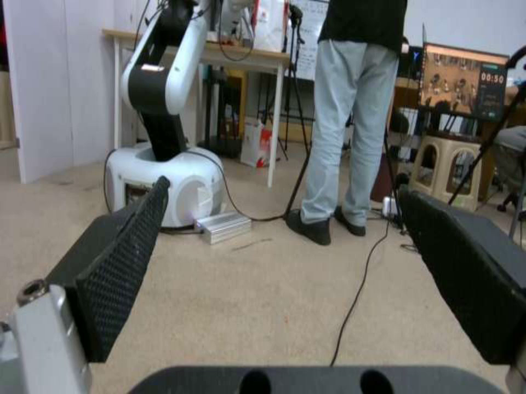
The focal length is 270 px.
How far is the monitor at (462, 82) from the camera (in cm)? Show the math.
True size ≈ 51.9 cm
Endpoints: (421, 76), (505, 89)
Size in pixels = √((505 − 421)² + (89 − 76)²) = 85 px
Depth = focal length × true size / size in pixels = 270 × 51.9 / 85 = 164.9 cm
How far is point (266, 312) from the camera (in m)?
0.809
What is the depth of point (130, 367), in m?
0.604
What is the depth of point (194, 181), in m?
1.133
